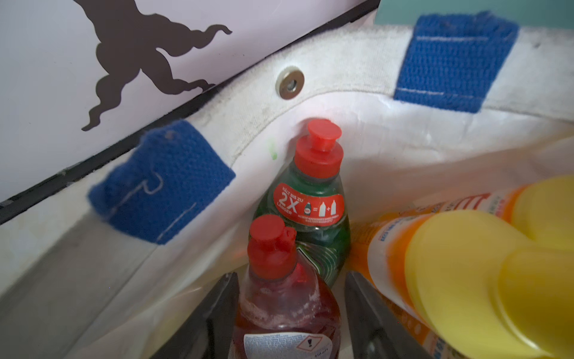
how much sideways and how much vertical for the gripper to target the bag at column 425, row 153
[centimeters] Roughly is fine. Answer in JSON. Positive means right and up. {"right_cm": 9, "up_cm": 4}
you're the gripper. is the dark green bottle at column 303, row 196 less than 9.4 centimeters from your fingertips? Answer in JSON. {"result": true}
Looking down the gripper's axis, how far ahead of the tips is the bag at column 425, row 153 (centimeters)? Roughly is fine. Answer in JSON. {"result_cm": 6}
